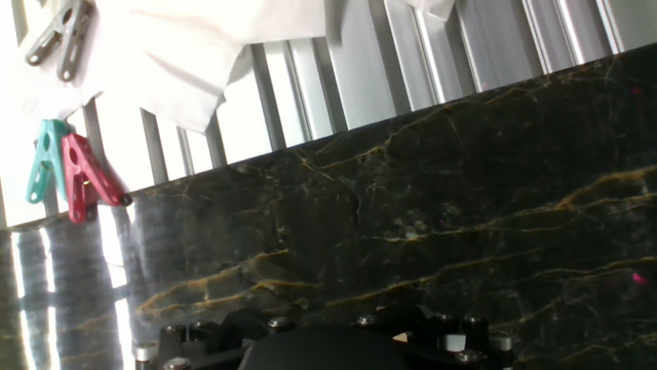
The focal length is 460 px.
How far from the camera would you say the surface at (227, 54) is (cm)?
29.2

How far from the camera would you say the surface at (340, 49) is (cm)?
28.7

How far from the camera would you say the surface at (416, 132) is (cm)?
27.4

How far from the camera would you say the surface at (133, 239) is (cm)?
29.6

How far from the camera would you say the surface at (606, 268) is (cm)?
25.2

